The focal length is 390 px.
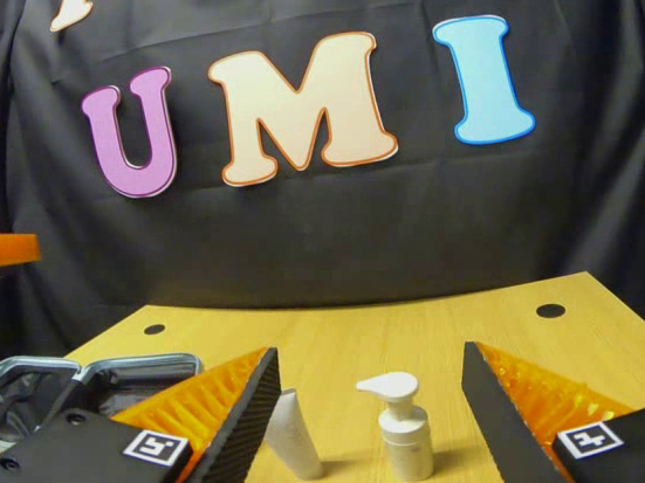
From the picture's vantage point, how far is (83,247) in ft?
3.011

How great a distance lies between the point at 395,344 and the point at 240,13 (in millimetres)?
876

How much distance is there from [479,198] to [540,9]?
0.533 m

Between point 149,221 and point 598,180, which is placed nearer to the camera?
point 598,180

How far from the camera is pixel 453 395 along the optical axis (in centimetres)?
48.1

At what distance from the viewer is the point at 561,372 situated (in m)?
0.447

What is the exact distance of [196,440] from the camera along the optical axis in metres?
0.090

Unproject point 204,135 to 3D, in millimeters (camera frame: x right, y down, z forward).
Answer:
(-266, -255, 766)

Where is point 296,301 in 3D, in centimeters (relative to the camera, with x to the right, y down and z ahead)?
(-6.1, 15.9, 86.2)

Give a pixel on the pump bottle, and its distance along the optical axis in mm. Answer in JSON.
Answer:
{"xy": [403, 428], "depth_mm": 308}

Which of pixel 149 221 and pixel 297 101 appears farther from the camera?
pixel 149 221

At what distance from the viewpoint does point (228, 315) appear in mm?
892

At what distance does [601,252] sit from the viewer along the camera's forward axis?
701 millimetres

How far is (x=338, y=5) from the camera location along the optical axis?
679 mm

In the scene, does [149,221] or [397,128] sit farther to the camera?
[149,221]

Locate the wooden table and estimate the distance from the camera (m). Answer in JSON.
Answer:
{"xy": [440, 318], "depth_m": 0.714}

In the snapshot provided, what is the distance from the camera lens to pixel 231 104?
740 millimetres

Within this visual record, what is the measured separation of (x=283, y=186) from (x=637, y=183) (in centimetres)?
82.4

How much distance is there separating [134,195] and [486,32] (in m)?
0.917
